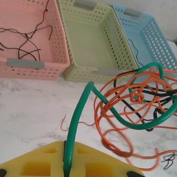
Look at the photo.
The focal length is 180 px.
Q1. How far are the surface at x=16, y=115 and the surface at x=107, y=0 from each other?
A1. 55.5 centimetres

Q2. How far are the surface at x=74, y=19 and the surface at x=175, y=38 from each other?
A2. 59.3 centimetres

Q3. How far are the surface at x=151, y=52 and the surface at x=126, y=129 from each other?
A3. 38.8 centimetres

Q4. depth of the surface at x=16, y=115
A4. 38.5 centimetres

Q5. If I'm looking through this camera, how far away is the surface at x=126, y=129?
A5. 51.4 centimetres

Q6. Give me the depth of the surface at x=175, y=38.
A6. 98.6 centimetres

